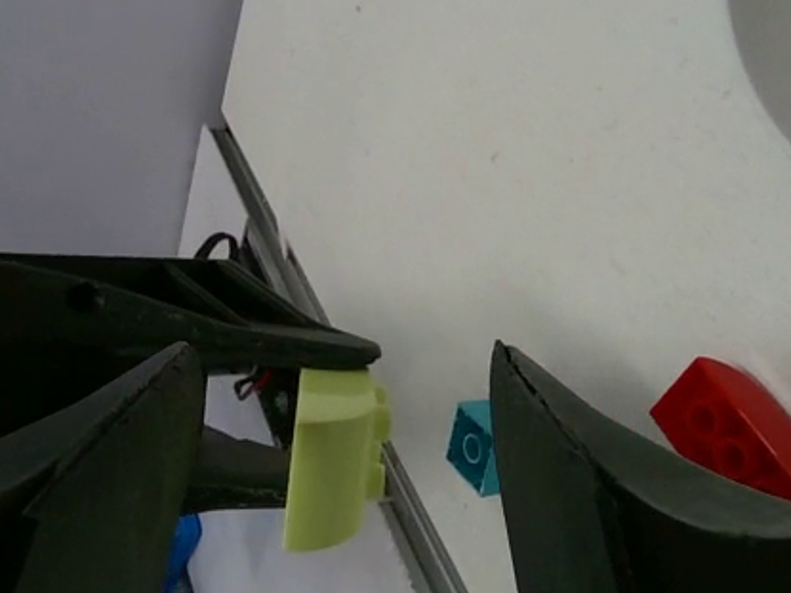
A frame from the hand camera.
<question>Measure the lime green lego near column 342, row 429 for me, longest side. Tell me briefly.</question>
<answer>close to 4.5 centimeters</answer>
<question>depth of the lime green lego near column 342, row 429
Tell me briefly.</question>
<answer>Its depth is about 16.9 centimeters.</answer>
